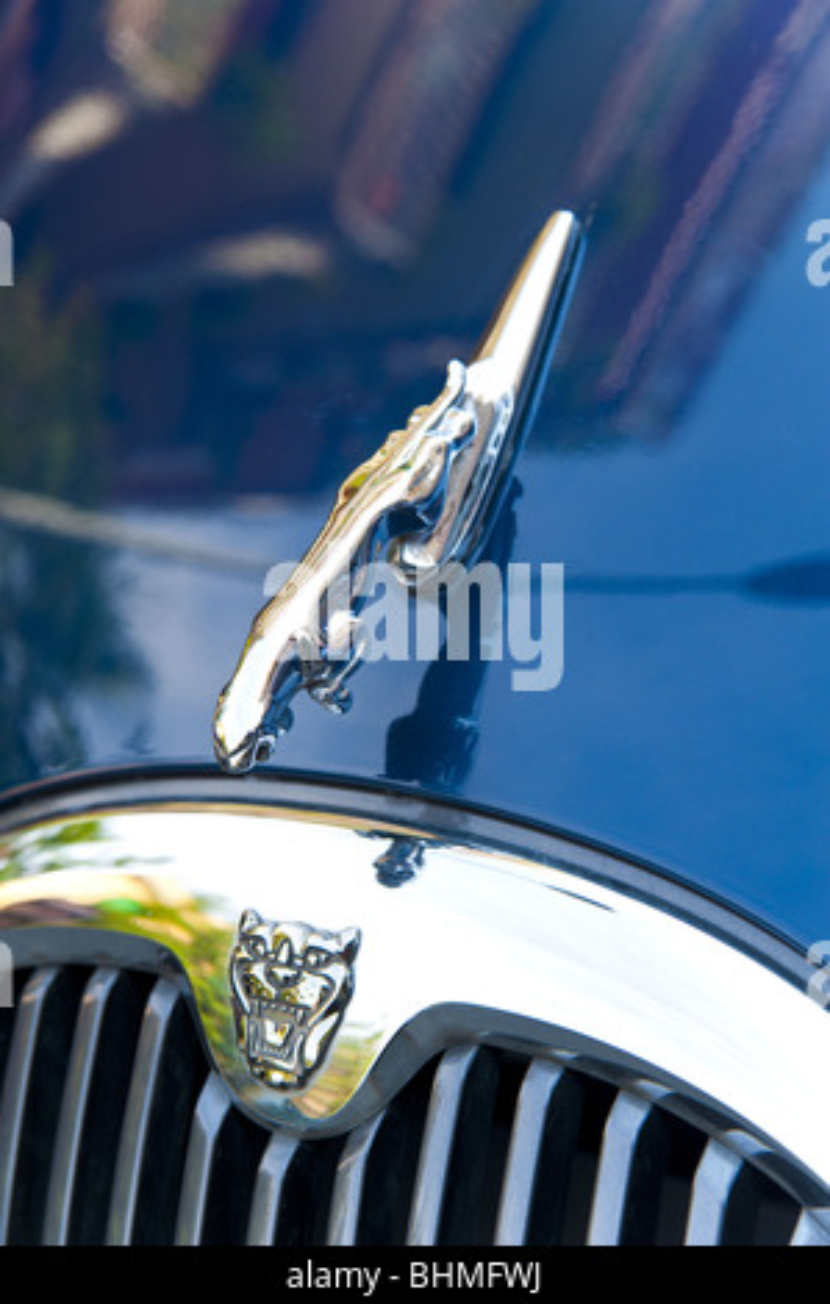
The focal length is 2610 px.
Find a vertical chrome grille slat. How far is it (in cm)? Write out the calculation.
Position in the image: (76, 1105)
Edges: (51, 1244), (101, 969)
Size in the image = √((101 − 51)² + (1244 − 969)²) = 280 px
Actual size ≈ 8.0 cm
Distance from the camera = focal length × actual size / size in the image = 2610 × 8.0 / 280 = 74.6 cm
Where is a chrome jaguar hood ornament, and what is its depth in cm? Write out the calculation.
Position in the image: (403, 514)
Edges: (220, 764), (576, 220)
Size in the image = √((576 − 220)² + (764 − 220)²) = 650 px
Actual size ≈ 17.3 cm
Distance from the camera = focal length × actual size / size in the image = 2610 × 17.3 / 650 = 69.5 cm
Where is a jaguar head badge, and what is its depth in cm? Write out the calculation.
Position in the image: (290, 997)
Edges: (281, 1088), (295, 925)
Size in the image = √((295 − 281)² + (1088 − 925)²) = 164 px
Actual size ≈ 4.4 cm
Distance from the camera = focal length × actual size / size in the image = 2610 × 4.4 / 164 = 70.0 cm
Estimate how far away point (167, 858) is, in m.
0.727
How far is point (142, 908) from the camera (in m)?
0.727
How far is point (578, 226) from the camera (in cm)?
72.7
